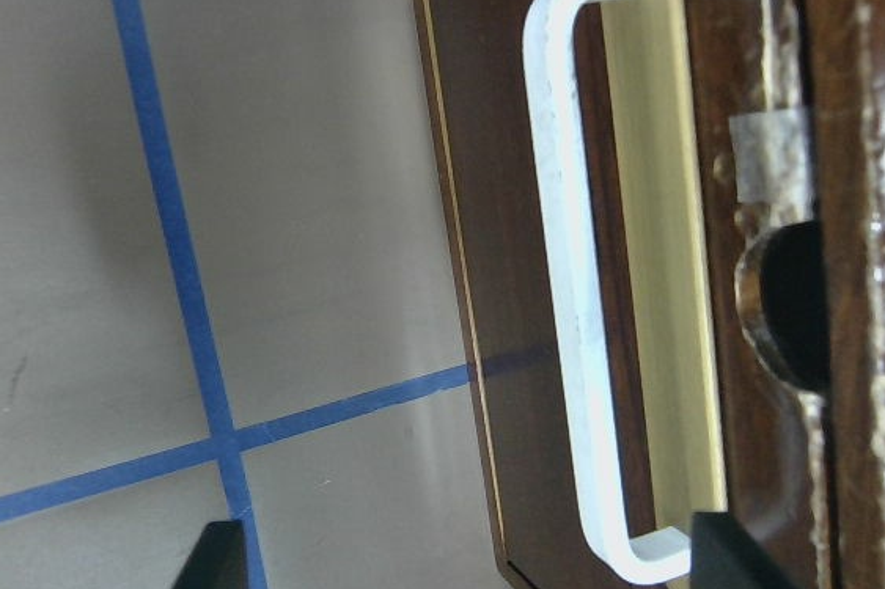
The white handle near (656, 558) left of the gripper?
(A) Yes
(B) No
B
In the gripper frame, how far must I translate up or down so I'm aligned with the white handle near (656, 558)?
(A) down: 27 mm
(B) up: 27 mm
A
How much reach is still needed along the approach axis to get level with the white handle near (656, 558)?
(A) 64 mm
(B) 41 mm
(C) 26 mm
B
